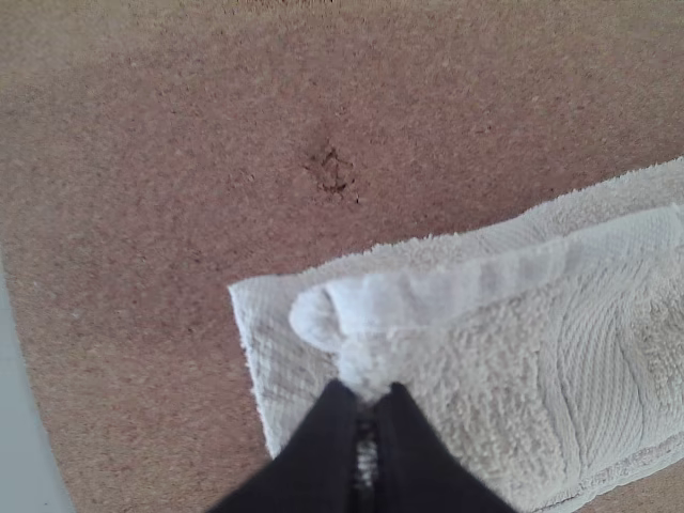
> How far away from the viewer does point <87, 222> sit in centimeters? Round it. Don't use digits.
seventeen centimetres
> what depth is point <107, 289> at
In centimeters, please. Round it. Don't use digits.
seventeen centimetres
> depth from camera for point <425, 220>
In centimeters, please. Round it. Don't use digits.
eighteen centimetres
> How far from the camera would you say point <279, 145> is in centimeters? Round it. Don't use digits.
eighteen centimetres
